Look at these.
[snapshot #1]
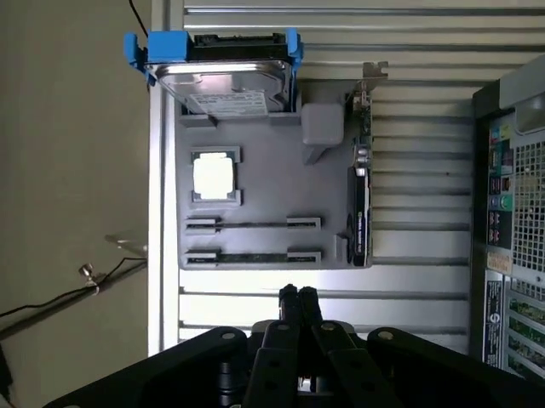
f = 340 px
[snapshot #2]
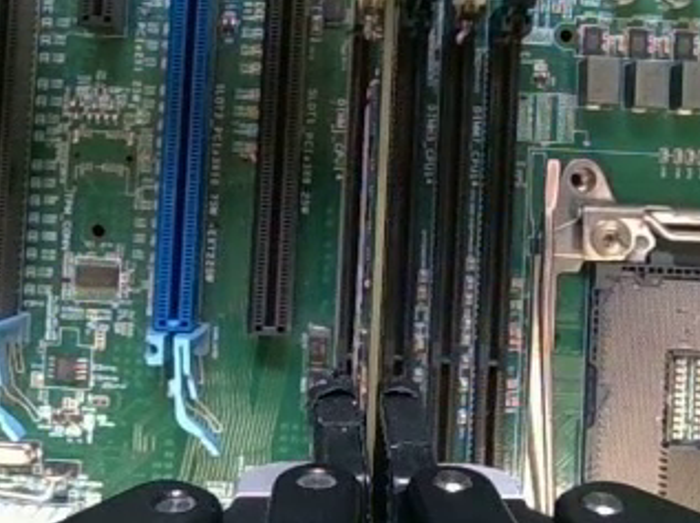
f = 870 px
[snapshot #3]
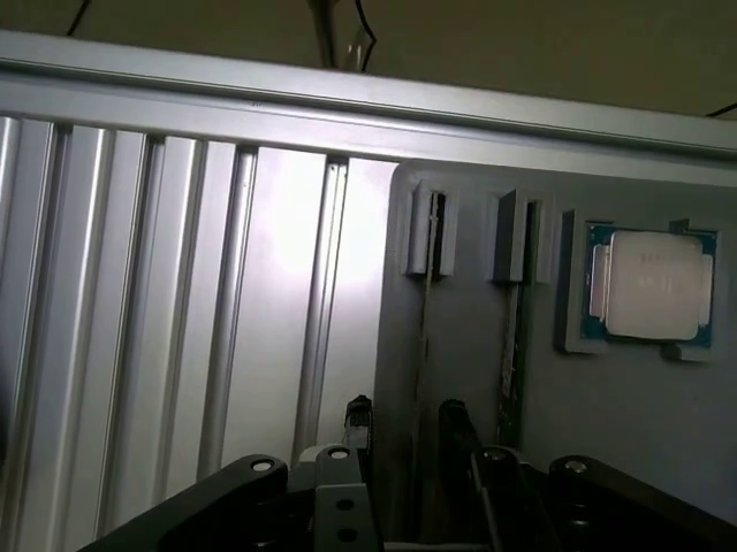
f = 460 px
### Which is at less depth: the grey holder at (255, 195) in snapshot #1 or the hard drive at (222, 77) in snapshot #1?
The hard drive

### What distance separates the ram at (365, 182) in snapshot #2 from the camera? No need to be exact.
19 cm

